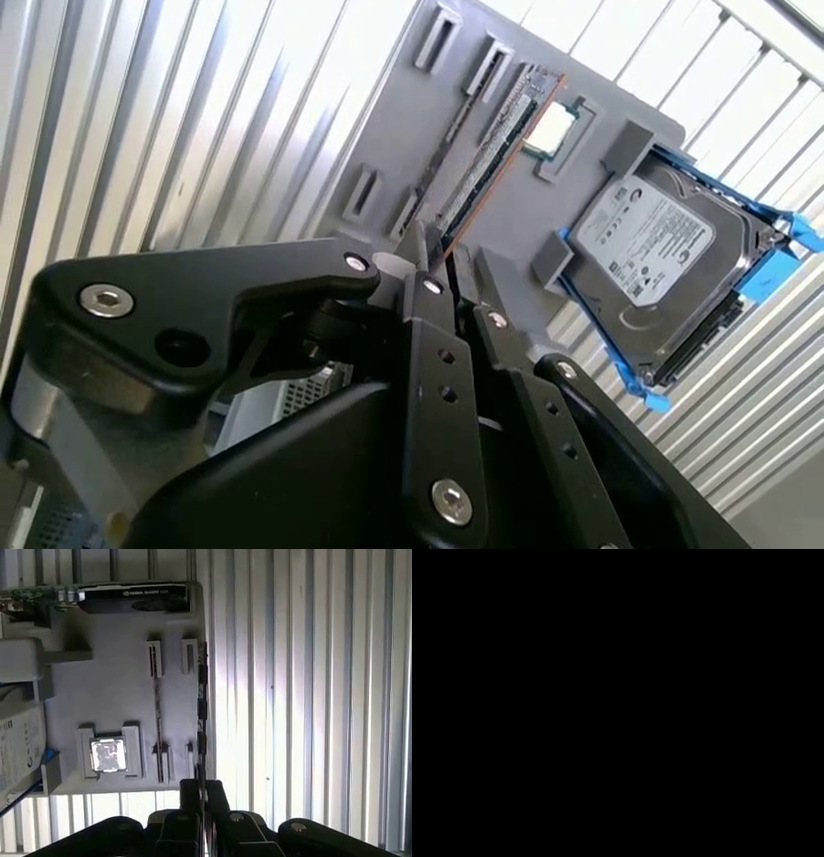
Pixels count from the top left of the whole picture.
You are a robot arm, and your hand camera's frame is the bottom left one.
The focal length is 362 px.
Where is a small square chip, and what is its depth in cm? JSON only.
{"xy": [109, 754], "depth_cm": 36.6}
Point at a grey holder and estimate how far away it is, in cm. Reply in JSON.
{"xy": [103, 686], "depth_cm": 37.0}
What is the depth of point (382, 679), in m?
0.370
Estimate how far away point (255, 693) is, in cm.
37.3
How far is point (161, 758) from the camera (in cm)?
37.1
